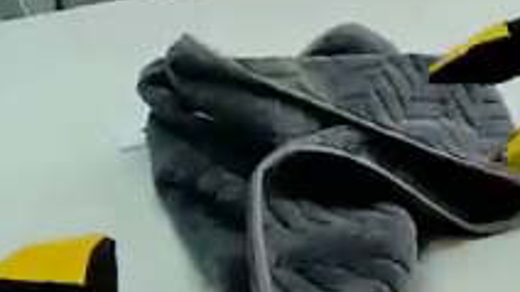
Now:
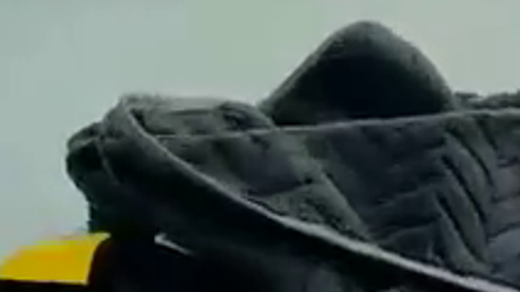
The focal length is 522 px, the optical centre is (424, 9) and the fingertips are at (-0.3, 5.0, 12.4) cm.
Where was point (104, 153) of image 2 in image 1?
[169, 66]
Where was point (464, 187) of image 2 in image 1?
[393, 87]
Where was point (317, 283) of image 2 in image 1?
[290, 119]
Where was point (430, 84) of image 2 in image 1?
[388, 51]
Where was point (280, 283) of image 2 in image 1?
[266, 118]
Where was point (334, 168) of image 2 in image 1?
[312, 74]
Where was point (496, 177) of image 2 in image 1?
[418, 86]
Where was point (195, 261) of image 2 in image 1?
[216, 123]
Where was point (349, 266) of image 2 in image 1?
[312, 113]
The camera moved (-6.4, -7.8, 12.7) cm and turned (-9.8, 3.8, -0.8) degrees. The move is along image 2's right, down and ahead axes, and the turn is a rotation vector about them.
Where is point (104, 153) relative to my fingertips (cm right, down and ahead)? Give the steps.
Match in image 1: (169, 66)
Lens distortion: too large to triangulate
Depth by eye ≈ 19.2 cm
Right of the camera ≈ -14.1 cm
Down from the camera ≈ 6.4 cm
From the fingertips = (right, down, depth) - fingertips = (-14.1, 6.4, 19.2) - (-0.3, 5.0, 12.4) = (-13.8, 1.4, 6.8) cm
Between the fingers? no
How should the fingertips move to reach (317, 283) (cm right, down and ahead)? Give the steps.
Match in image 1: (290, 119)
Lens distortion: too large to triangulate
Depth by eye ≈ 16.4 cm
Right of the camera ≈ -3.8 cm
Down from the camera ≈ 9.7 cm
From the fingertips = (right, down, depth) - fingertips = (-3.8, 9.7, 16.4) - (-0.3, 5.0, 12.4) = (-3.5, 4.7, 4.0) cm
Between the fingers? no
